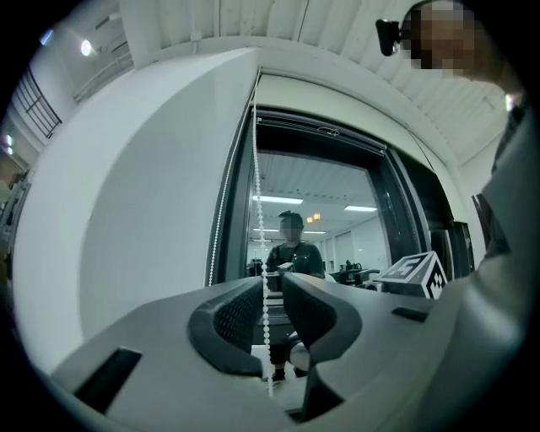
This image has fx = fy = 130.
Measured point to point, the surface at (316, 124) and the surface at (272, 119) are 0.215 m apart.
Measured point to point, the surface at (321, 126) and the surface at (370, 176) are 0.475 m apart.
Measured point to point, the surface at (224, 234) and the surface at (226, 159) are 0.216 m apart.
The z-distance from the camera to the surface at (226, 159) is 0.340 m.
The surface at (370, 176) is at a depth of 0.690 m.
